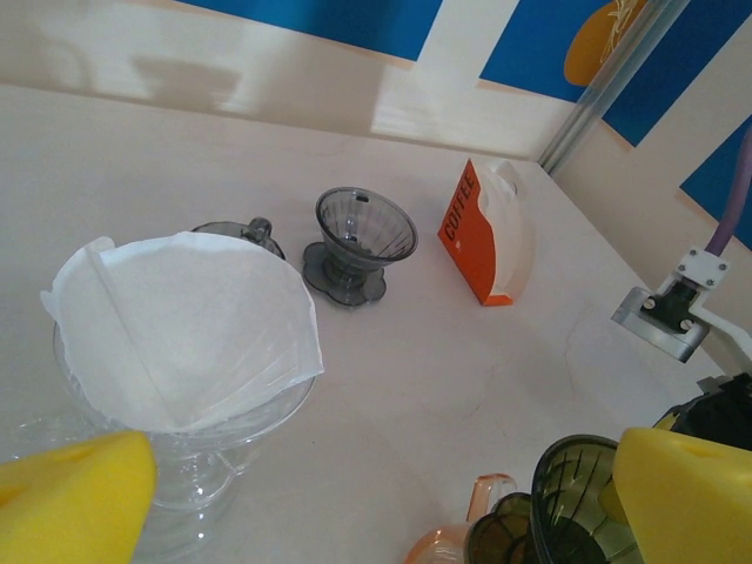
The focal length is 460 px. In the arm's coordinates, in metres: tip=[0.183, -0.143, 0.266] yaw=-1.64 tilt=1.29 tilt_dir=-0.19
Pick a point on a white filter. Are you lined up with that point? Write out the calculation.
White filter: pixel (186, 328)
Going straight down, the gripper lands: below the image
Gap right in the image ~ -0.058 m
Gap up in the image ~ 0.106 m
Image right, in the arm's axes = (cos(yaw), sin(yaw)) = (cos(-1.64), sin(-1.64)) = (-0.069, -0.998)
Image up, in the arm's axes = (-sin(yaw), cos(yaw)) = (0.998, -0.069)
Move = gap right * image right + gap up * image up = -0.058 * (-0.069, -0.998) + 0.106 * (0.998, -0.069) = (0.110, 0.051) m
Target = tip + move = (0.183, -0.143) + (0.110, 0.051) = (0.293, -0.092) m
Length of the move = sqrt(0.110**2 + 0.051**2) = 0.121 m
Lined up (within 0.02 m)? 0.121 >= 0.02, so no
